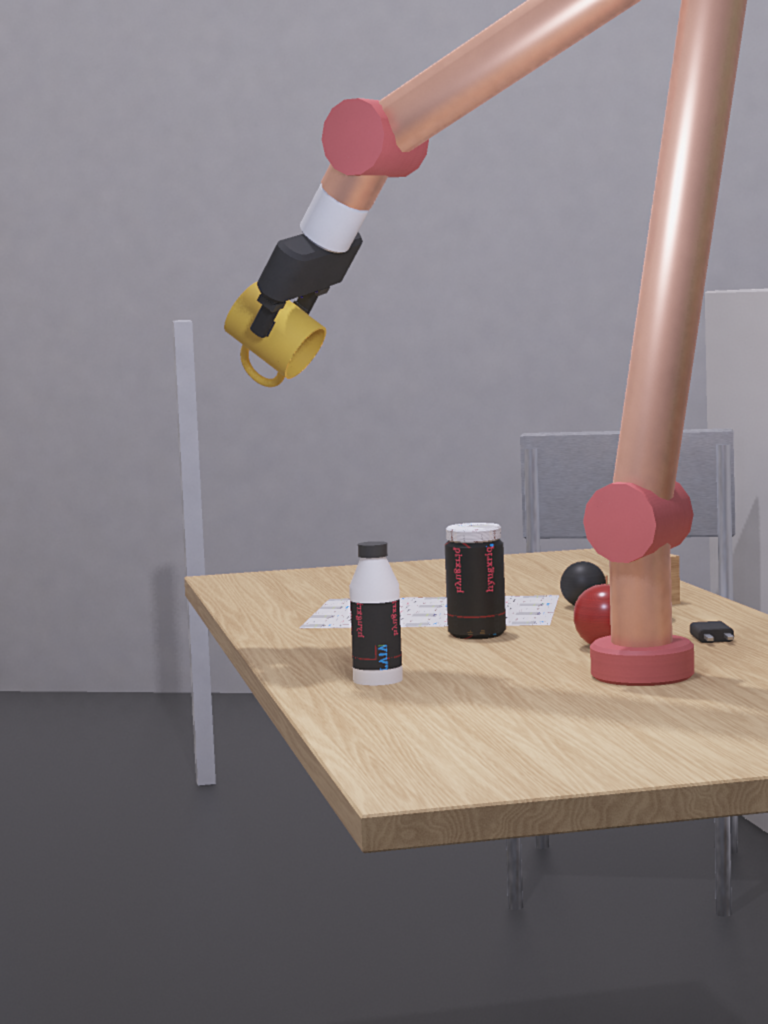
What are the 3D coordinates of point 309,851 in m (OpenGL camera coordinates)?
(-0.154, -0.702, -3.869)

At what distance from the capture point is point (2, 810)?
428.0 centimetres

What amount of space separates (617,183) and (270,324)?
319.3cm

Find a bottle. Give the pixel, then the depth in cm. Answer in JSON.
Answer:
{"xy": [375, 618], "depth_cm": 187.1}

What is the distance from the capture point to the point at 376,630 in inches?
73.73

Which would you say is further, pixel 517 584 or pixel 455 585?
pixel 517 584

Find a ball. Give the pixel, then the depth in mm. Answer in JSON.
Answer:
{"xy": [580, 579], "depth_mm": 2259}

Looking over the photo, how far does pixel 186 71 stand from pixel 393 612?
3690mm

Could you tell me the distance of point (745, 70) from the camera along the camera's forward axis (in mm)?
4947

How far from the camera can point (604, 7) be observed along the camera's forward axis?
1786 millimetres

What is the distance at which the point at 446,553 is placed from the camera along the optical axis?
2111 mm

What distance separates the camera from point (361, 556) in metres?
1.880

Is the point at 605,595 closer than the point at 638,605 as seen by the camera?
No

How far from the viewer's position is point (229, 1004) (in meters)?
3.045

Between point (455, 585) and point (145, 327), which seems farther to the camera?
point (145, 327)

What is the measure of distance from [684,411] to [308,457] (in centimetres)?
354.8

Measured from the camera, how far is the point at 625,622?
1.843m

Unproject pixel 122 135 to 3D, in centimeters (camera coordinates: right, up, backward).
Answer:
(-74.5, 107.3, -533.2)

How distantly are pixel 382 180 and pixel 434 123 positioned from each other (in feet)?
0.309
